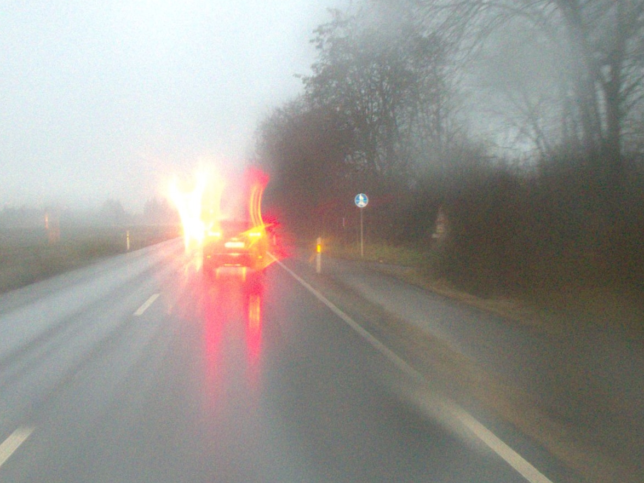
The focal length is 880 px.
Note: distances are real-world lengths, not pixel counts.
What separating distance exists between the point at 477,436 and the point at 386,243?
37929mm

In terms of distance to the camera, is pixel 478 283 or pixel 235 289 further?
pixel 478 283

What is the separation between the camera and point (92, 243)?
44867 mm

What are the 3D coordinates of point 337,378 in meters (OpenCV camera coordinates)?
(0.15, 1.26, 8.66)

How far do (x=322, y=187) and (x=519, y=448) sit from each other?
117 ft

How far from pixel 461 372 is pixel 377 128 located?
39689 mm

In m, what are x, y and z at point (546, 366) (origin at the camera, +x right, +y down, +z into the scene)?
(2.76, 1.47, 11.24)

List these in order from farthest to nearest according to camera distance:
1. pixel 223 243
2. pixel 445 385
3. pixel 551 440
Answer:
pixel 223 243 > pixel 445 385 > pixel 551 440

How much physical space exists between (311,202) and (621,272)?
27.3 meters

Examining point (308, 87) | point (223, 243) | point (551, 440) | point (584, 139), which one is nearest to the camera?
point (551, 440)

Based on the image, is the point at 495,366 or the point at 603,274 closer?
the point at 495,366

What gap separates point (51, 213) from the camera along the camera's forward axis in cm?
4239

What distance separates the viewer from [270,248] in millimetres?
23394

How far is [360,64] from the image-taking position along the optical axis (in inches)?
1898

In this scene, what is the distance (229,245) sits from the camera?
23.2 meters

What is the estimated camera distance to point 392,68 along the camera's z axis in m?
44.7

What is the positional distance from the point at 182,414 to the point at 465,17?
19115mm

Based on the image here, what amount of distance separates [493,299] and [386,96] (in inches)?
1141

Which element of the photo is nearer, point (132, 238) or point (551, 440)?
point (551, 440)

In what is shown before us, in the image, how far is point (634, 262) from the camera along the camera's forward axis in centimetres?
1468

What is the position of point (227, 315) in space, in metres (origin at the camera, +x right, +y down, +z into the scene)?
(-2.49, 1.87, 23.27)

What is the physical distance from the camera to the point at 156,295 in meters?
17.7

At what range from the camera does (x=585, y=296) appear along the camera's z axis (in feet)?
55.8
